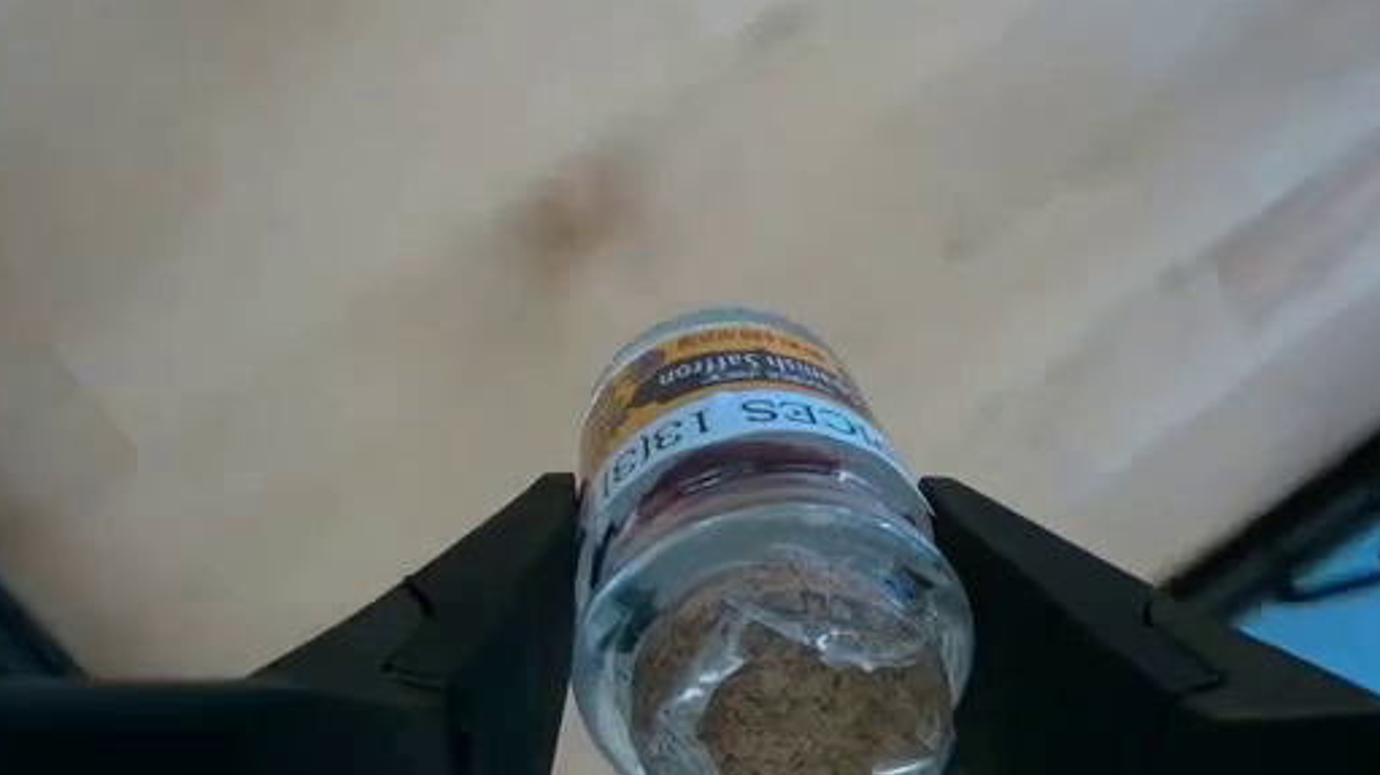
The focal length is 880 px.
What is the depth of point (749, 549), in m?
0.079
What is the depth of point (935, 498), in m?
0.097
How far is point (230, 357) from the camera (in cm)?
25.7
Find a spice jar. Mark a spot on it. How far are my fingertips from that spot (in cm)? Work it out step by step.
Where the fingertips would meet: at (745, 515), depth: about 11.0 cm
Spice jar: at (773, 649), depth: about 7.6 cm
Forward = object depth - fingertip depth = 7.6 - 11.0 = -3.4 cm
Right of the fingertips: about -0.1 cm
Down from the fingertips: about 0.6 cm
Straight-line distance = sqrt(forward^2 + right^2 + down^2) = sqrt((-3.4)^2 + (-0.1)^2 + 0.6^2) = 3.5 cm
